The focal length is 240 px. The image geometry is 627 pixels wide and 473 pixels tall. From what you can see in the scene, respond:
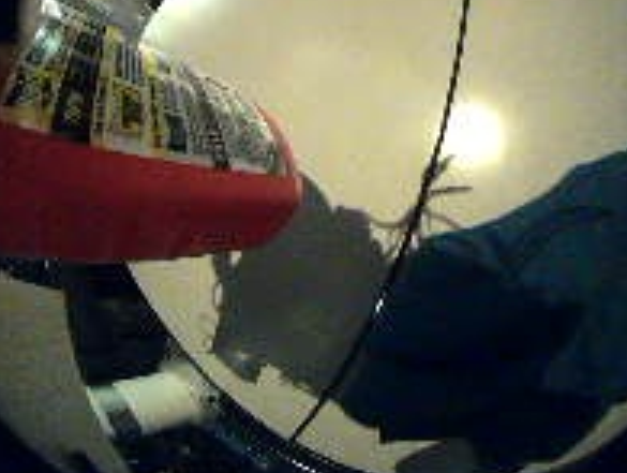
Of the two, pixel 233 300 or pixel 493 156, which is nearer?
pixel 493 156

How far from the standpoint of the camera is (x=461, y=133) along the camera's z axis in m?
0.16

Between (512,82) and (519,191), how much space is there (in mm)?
89

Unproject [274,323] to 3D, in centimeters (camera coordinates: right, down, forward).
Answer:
(-3.5, 8.3, 23.8)

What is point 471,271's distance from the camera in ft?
0.38

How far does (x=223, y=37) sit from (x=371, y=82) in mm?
275

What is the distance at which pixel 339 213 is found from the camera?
0.667ft

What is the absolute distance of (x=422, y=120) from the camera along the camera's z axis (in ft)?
0.54

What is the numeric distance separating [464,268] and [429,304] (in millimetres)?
27

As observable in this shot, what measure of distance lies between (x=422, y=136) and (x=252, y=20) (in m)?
0.30

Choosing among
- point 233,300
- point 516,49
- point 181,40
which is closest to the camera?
point 516,49

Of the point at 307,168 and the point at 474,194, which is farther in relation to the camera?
the point at 307,168

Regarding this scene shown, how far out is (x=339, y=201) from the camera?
0.20m

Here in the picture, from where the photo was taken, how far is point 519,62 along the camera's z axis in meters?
0.12

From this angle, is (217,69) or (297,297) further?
(217,69)

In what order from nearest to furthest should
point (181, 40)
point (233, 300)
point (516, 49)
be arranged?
point (516, 49) → point (233, 300) → point (181, 40)

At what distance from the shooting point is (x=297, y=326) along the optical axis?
0.23 m

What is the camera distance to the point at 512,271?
0.342 feet

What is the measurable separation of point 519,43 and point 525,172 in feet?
0.38

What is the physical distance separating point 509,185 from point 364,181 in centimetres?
11.2

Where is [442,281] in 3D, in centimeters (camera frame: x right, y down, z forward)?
(6.6, 2.9, 12.7)

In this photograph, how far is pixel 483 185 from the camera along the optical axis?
15.5 cm

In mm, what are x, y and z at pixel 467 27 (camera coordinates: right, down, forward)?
(145, -169, 134)
